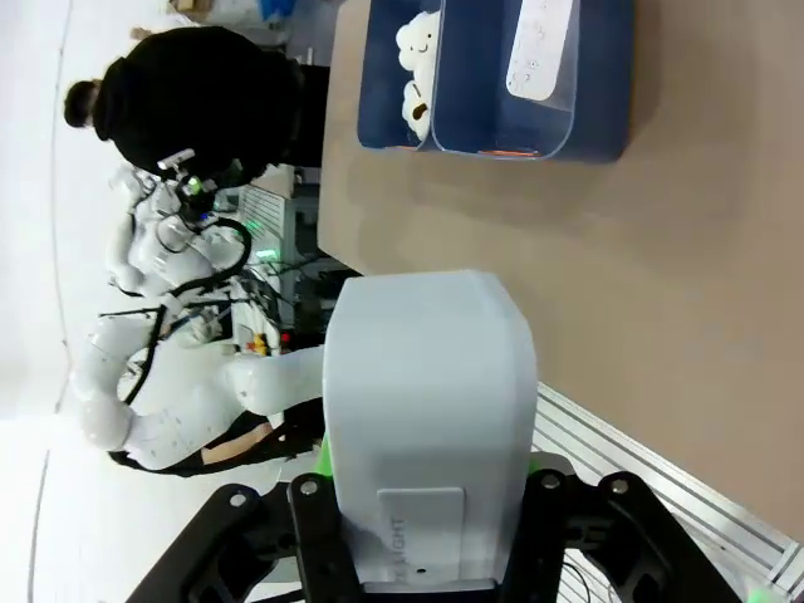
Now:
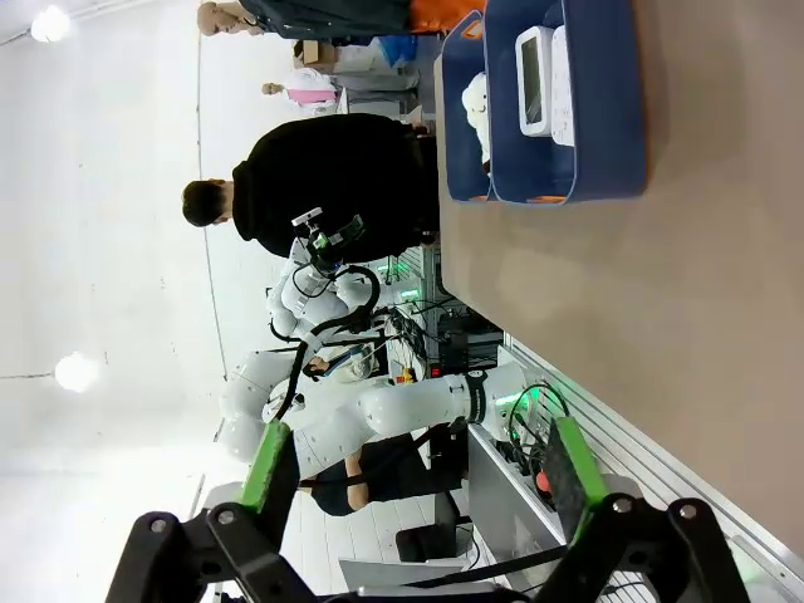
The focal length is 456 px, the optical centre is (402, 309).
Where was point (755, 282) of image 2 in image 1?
[749, 265]
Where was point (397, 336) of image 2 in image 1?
[246, 299]
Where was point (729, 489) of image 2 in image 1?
[702, 470]
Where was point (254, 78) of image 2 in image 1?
[123, 21]
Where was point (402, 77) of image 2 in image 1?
[273, 32]
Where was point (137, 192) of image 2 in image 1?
out of view
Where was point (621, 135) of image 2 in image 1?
[612, 96]
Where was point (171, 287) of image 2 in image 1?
[13, 241]
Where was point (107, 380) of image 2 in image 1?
out of view
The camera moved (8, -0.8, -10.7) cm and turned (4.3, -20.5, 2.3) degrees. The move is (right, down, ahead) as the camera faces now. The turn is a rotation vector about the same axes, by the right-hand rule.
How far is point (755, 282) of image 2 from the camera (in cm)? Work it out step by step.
Same point in image 1: (749, 265)
Lens distortion: too large to triangulate
Depth by eye ≈ 28.1 cm
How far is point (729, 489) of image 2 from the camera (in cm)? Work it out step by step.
Same point in image 1: (702, 470)
Lens distortion: too large to triangulate
Depth by eye ≈ 30.9 cm
